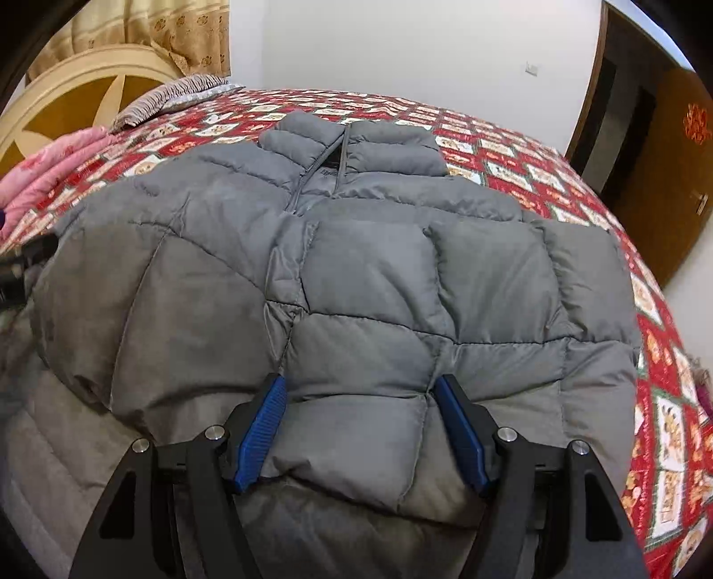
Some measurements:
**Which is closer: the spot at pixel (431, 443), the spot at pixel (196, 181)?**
the spot at pixel (431, 443)

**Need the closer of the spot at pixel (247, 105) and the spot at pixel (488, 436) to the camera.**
the spot at pixel (488, 436)

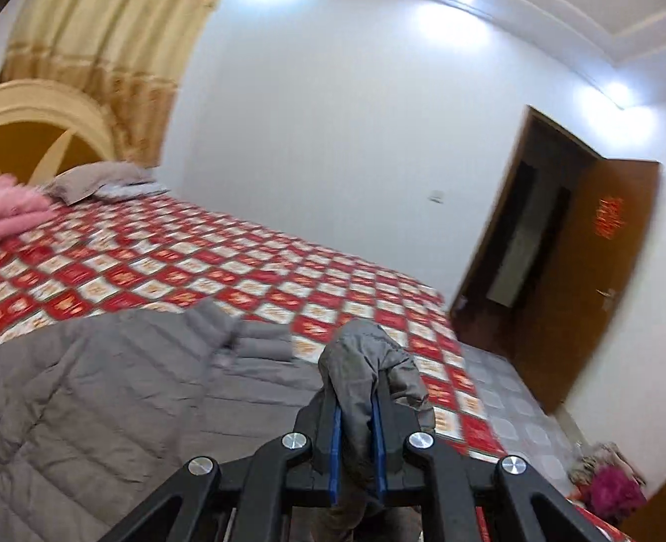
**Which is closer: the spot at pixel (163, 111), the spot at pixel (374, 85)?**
the spot at pixel (163, 111)

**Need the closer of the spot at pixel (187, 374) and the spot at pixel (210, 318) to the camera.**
the spot at pixel (187, 374)

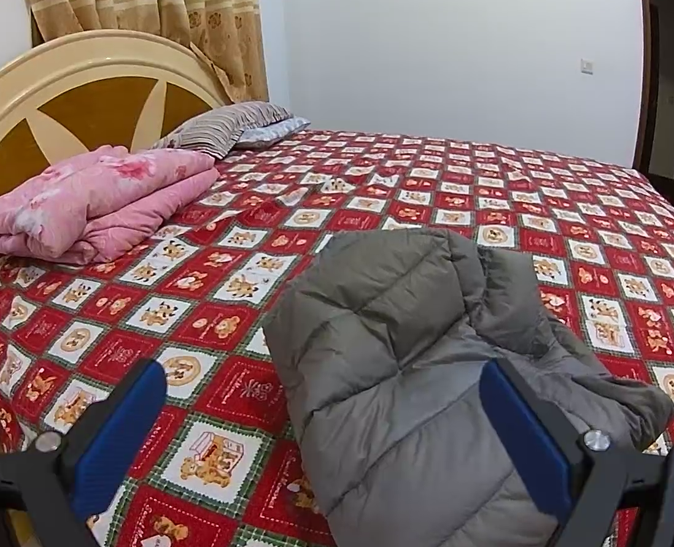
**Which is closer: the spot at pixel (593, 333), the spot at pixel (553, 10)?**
the spot at pixel (593, 333)

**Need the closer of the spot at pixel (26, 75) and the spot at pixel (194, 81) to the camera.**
the spot at pixel (26, 75)

